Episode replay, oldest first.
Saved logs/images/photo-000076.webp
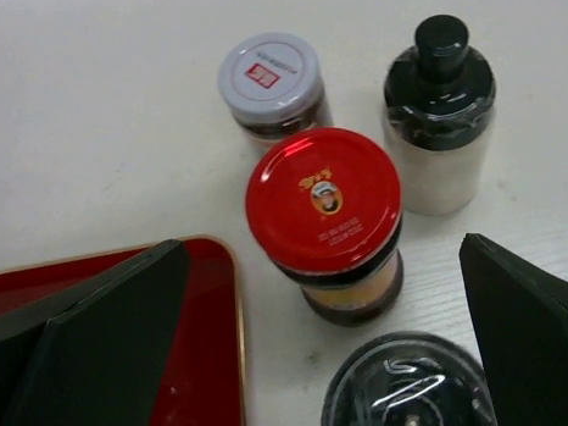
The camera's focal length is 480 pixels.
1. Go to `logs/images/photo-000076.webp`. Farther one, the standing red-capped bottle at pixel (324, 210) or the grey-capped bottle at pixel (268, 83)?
the grey-capped bottle
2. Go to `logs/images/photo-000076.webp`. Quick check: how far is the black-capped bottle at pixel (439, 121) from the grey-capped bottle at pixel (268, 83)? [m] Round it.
around 0.10 metres
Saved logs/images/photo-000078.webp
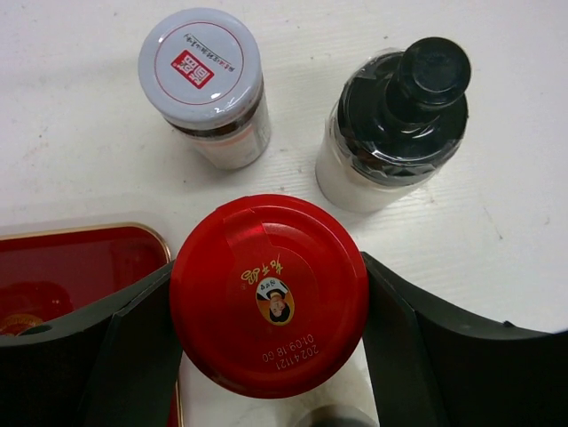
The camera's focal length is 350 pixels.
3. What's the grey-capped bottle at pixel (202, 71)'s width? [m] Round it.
around 0.06 metres
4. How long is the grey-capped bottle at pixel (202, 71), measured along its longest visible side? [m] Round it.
around 0.10 metres
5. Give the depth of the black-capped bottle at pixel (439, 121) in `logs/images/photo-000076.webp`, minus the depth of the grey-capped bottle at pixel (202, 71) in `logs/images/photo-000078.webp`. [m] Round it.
0.07 metres
